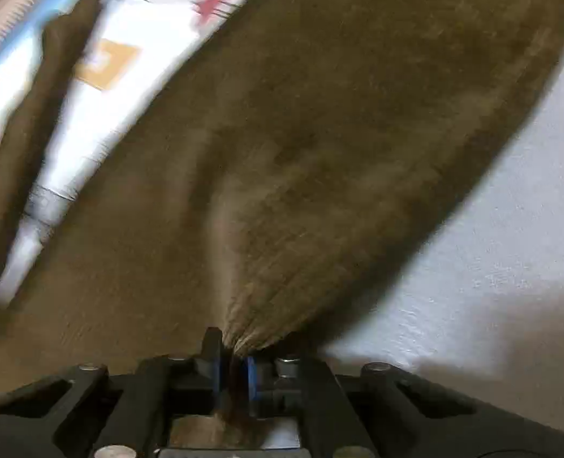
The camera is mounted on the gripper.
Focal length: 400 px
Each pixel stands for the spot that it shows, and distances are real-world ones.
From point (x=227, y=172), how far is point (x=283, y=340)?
The straight-line distance between point (x=227, y=172) and point (x=283, y=340) is 0.082 m.
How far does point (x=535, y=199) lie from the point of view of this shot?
The depth of point (x=535, y=199) is 0.139 m.
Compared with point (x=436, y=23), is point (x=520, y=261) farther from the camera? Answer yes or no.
no
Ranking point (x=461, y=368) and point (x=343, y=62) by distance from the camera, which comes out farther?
Of the pair point (x=461, y=368) and point (x=343, y=62), the one farther out is point (x=343, y=62).
